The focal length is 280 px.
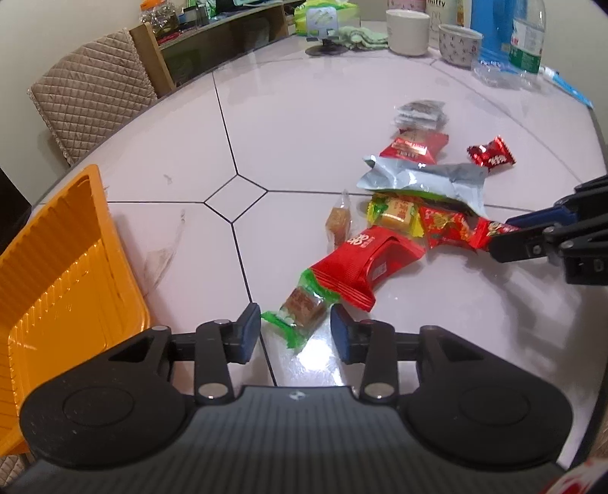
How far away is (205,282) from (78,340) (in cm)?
14.0

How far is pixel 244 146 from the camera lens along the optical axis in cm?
30.4

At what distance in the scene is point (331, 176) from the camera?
0.252 m

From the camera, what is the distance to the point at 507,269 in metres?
0.170

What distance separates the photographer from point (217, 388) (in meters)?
0.061

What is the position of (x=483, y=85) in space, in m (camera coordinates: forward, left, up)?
(0.338, -0.308, 0.254)

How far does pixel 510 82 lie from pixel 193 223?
0.529 meters

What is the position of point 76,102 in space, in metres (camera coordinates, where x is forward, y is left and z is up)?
(0.689, 0.787, 0.492)

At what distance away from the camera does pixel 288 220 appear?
0.752 ft

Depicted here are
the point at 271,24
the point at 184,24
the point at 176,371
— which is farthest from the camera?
the point at 271,24

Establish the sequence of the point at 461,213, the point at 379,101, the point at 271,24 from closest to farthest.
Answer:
the point at 461,213 < the point at 379,101 < the point at 271,24

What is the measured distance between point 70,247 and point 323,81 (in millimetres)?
407

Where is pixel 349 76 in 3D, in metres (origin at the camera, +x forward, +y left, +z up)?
(0.382, -0.081, 0.253)

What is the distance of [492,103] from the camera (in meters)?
0.304

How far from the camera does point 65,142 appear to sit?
72.5cm

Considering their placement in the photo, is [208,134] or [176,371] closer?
[176,371]

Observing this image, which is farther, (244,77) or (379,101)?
(244,77)

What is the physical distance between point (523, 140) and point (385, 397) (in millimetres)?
362

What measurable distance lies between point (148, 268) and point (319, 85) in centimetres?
33.8

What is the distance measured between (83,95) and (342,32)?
897 mm

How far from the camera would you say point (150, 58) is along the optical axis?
0.744 meters

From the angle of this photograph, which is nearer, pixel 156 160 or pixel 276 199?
pixel 276 199

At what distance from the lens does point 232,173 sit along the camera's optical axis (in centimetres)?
27.7
